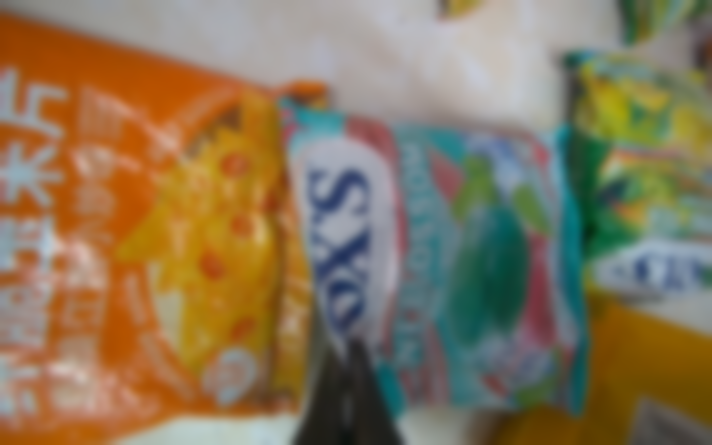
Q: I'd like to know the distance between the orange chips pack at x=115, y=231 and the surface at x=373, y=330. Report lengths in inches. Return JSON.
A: {"answer_in": 3.5}
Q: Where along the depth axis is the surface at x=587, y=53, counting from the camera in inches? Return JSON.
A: {"answer_in": 5.6}
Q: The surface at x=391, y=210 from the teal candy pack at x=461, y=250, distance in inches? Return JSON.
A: {"answer_in": 1.2}
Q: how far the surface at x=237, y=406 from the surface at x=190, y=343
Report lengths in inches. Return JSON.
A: {"answer_in": 1.1}
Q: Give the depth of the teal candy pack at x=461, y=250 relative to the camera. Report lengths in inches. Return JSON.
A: {"answer_in": 3.7}
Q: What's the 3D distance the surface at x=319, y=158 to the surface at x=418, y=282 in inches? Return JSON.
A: {"answer_in": 2.1}
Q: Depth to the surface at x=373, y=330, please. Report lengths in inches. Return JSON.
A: {"answer_in": 3.4}
